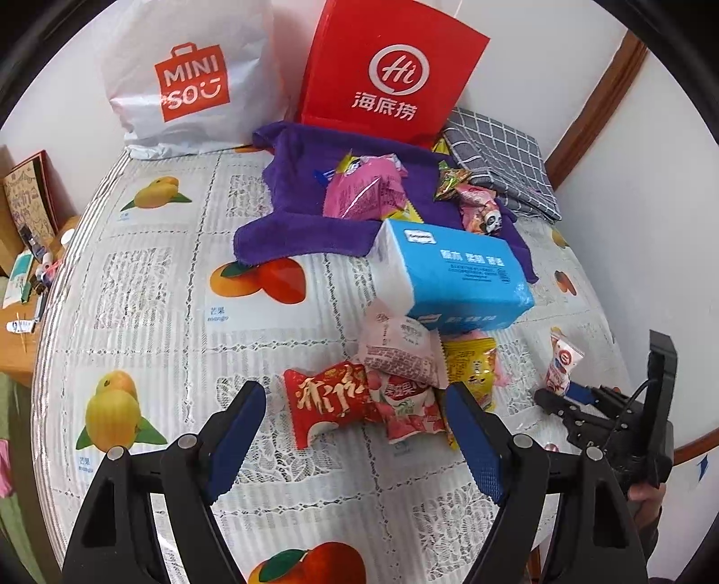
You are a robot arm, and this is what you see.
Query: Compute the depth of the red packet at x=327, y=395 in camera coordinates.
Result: It's roughly 173mm from the lens.
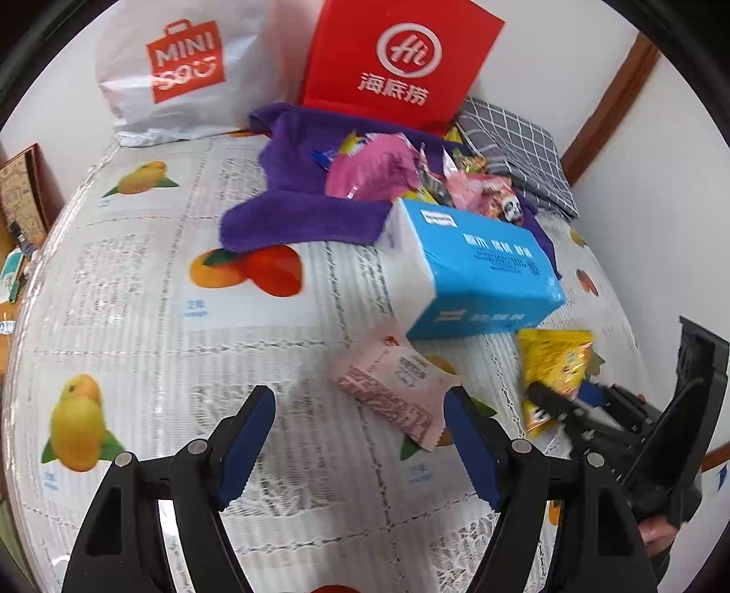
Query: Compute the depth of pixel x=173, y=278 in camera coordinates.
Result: It's roughly 165mm from the lens.
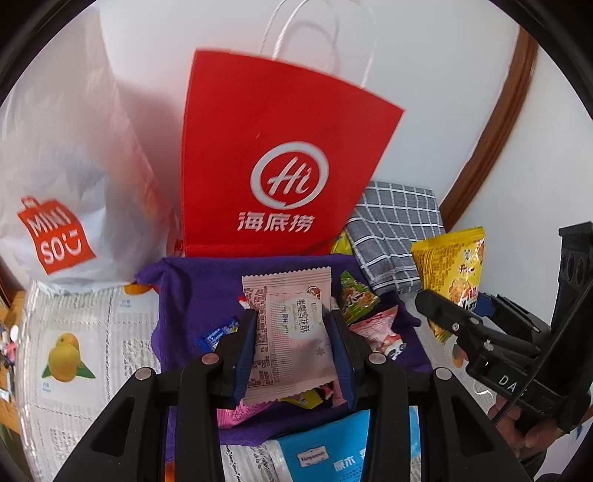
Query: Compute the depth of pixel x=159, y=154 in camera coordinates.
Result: It's roughly 261mm from the lens.
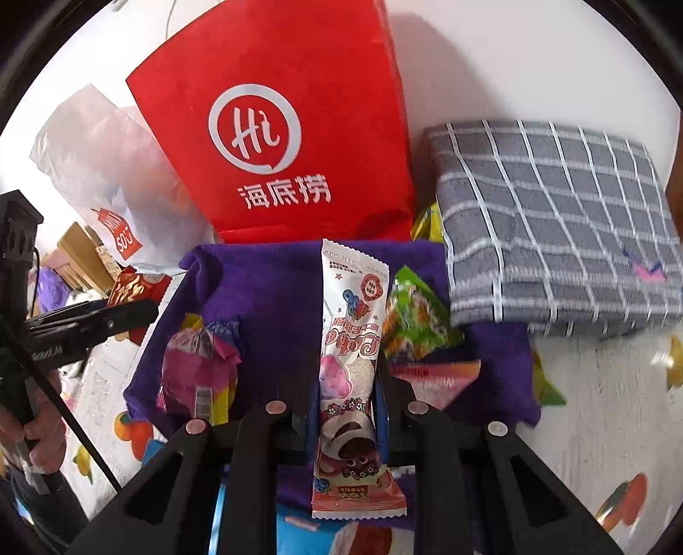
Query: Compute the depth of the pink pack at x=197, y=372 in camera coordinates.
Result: It's roughly 160mm from the lens.
